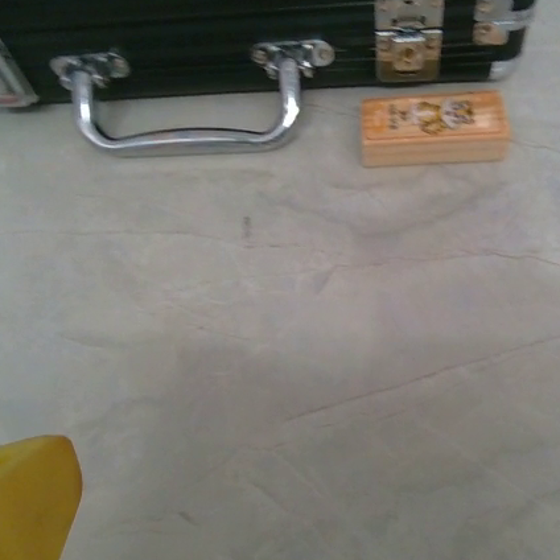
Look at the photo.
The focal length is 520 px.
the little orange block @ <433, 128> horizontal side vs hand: Right.
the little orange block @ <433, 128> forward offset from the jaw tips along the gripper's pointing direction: 0.15 metres.
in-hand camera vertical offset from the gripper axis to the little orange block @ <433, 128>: 0.03 metres up.
